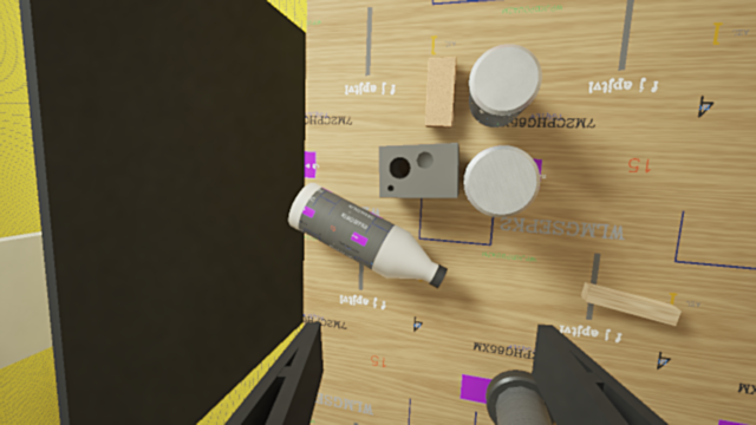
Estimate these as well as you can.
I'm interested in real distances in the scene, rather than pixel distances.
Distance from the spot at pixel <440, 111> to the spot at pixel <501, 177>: 137 mm
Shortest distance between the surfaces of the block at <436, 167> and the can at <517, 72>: 38 mm
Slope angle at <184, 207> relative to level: 90°
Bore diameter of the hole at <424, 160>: 20 mm
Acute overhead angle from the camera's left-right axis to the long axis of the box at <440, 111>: 88°
